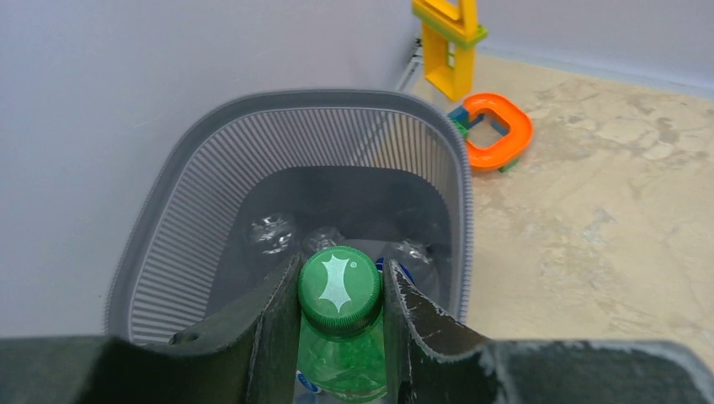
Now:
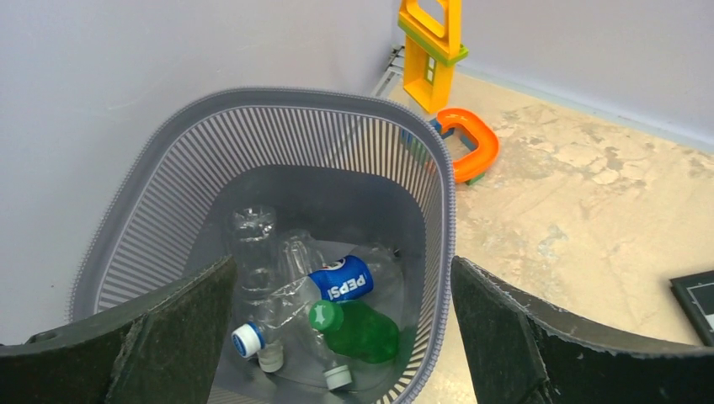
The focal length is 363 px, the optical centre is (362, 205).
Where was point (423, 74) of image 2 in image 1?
[444, 60]
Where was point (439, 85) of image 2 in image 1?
[460, 70]
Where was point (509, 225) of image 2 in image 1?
[549, 212]
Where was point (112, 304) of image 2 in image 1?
[145, 311]
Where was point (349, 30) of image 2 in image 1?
[367, 25]
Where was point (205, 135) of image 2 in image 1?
[224, 143]
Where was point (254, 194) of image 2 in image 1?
[279, 197]
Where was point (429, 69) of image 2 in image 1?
[450, 54]
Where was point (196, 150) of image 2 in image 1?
[217, 159]
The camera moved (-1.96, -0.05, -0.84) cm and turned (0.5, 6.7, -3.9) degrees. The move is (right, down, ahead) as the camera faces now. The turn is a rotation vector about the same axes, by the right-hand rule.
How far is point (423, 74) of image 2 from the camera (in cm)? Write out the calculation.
Same point in image 1: (444, 60)
Lens distortion: small
Corrected for the turn = (444, 60) rotated by (-0.5, -6.7, 3.9) degrees = (409, 71)
Parallax in x = 409 - 423 = -14 px
Pixels from centre = 409 - 362 = 47 px
Depth = (focal length × move right - pixels from centre × move ahead) / parallax = (363 × (-1.96) - 47 × (-0.84)) / (-14) = (-711.48 - (-39.48)) / (-14) = -672 / (-14) = 48.0 cm
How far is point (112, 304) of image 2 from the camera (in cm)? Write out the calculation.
Same point in image 1: (145, 311)
Lens distortion: small
Corrected for the turn = (145, 311) rotated by (-0.5, -6.7, 3.9) degrees = (74, 306)
Parallax in x = 74 - 112 = -38 px
Pixels from centre = 74 - 362 = -288 px
Depth = (focal length × move right - pixels from centre × move ahead) / parallax = (363 × (-1.96) - (-288) × (-0.84)) / (-38) = (-711.48 - 241.92) / (-38) = -953.4 / (-38) = 25.1 cm
